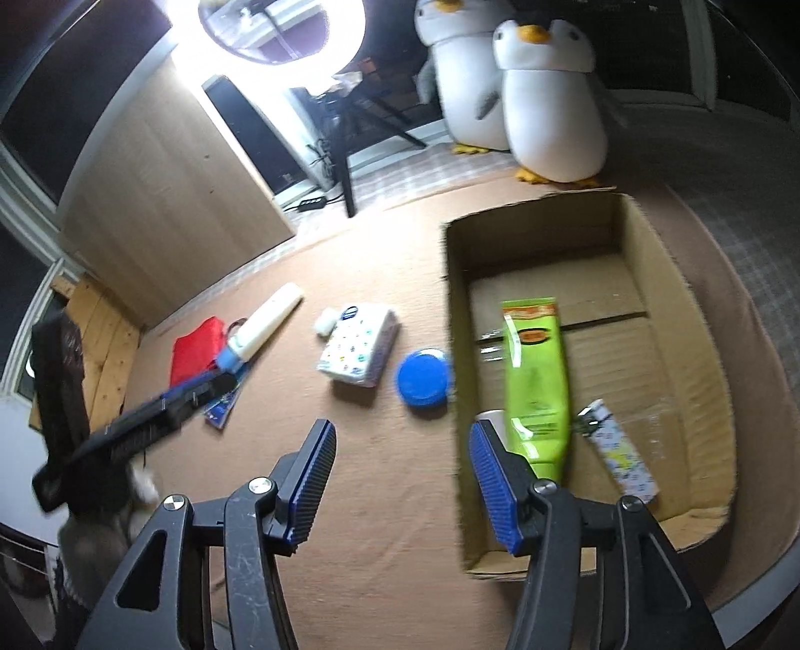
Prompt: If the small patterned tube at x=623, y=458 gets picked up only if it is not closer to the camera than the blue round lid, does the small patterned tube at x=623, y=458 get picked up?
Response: no

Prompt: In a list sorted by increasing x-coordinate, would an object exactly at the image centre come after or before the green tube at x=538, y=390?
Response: before

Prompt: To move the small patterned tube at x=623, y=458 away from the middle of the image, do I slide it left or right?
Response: right

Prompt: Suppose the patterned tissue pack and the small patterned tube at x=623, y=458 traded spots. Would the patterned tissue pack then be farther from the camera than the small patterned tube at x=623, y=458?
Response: no

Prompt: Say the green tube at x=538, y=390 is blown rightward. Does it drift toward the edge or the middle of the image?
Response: the edge

